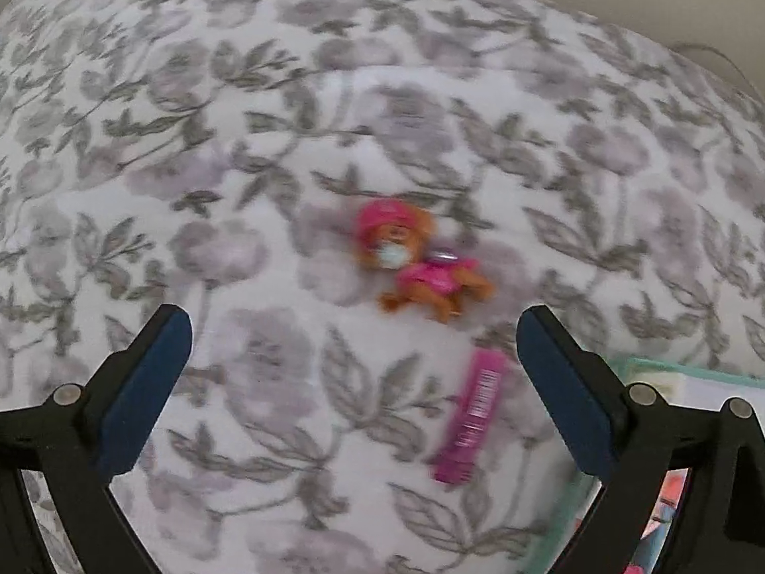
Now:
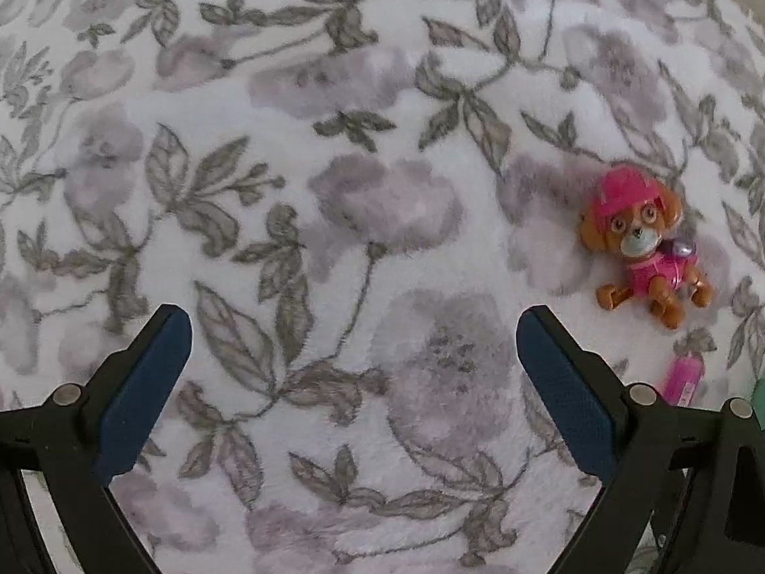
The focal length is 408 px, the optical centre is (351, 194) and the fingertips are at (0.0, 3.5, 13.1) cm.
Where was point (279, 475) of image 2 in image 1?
[163, 447]
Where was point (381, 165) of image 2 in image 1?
[211, 226]
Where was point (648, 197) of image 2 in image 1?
[393, 220]
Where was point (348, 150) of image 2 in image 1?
[191, 219]
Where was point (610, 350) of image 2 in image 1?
[401, 347]
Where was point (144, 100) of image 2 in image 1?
[69, 196]
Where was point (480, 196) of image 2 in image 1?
[278, 238]
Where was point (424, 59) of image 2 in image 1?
[236, 147]
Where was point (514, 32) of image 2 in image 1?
[312, 108]
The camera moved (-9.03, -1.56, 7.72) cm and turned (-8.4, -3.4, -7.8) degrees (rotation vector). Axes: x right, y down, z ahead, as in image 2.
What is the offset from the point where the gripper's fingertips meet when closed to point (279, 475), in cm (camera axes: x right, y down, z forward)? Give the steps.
Same point in image 1: (163, 447)
Lens distortion: too large to triangulate
Depth ≈ 14.8 cm
Right of the camera ≈ -3.2 cm
Down from the camera ≈ 12.5 cm
Offset = (right, down, depth) − fingertips = (-3.2, 12.5, 14.8) − (0.0, 3.5, 13.1) = (-3.2, 9.0, 1.7) cm
Between the fingers? no
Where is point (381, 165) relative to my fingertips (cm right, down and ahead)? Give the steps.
Same point in image 1: (211, 226)
Lens distortion: small
With the camera's turn undone = (211, 226) rotated by (8.4, 3.4, 7.8) degrees = (238, 149)
Shift in x = 238 − 381 = -143 px
Pixels from centre = 238 − 351 = -113 px
Depth = (focal length × move right − pixels from centre × move ahead) / shift = (408 × (-9.03) − (-113) × 7.72) / (-143) = (-3684.24 − (-872.36)) / (-143) = -2811.88 / (-143) = 19.7 cm
Right of the camera = (x − centre x) × depth / focal length = (381 − 351) × 19.7 / 408 = 1.4 cm
Down from the camera = (y − centre y) × depth / focal length = (165 − 194) × 19.7 / 408 = -1.4 cm
Offset = (right, down, depth) − fingertips = (1.4, -1.4, 19.7) − (0.0, 3.5, 13.1) = (1.4, -4.9, 6.6) cm
Between the fingers? no
